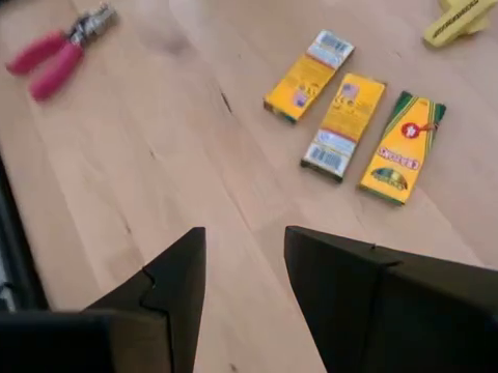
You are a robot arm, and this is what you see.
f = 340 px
Which direction, right or left, in the camera's frame, would you tell someone to slide the gripper so it sits level with the yellow eraser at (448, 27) side to side?

right

Would you disagree or agree that, from the camera's view, the yellow eraser is not on the gripper's right?

disagree

